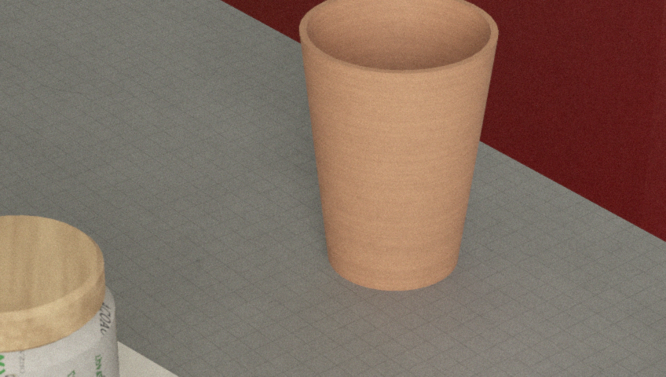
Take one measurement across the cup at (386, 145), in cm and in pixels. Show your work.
True span ~ 6.7 cm
Edges: (314, 145), (477, 145)
Apparent span = 477 - 314 = 163 px
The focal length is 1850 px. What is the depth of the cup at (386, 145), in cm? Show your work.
Distance from the camera = focal length * true span / apparent span = 1850 * 6.7 / 163 = 76.0 cm
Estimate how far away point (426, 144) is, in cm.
73.7
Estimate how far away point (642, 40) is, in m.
1.780
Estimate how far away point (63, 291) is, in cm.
58.2
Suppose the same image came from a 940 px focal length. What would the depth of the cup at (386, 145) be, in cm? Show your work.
Distance from the camera = focal length * true span / apparent span = 940 * 6.7 / 163 = 38.6 cm
